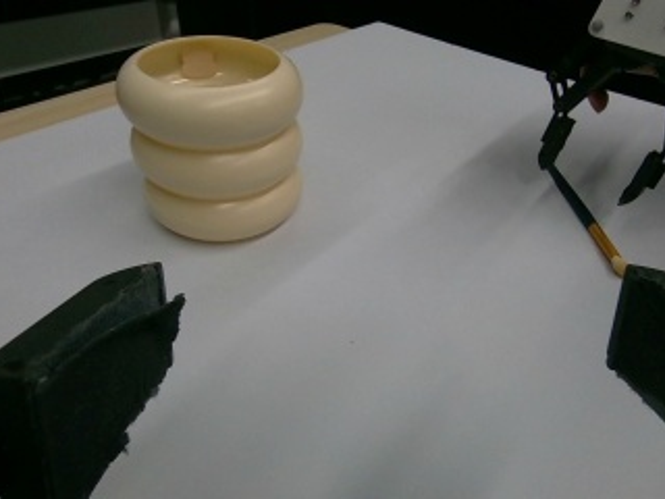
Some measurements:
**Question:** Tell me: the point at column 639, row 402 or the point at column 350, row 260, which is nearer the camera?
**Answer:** The point at column 639, row 402.

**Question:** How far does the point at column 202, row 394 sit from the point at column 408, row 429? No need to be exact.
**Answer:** About 10 cm apart.

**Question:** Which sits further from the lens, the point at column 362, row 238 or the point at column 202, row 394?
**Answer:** Probably the point at column 362, row 238.

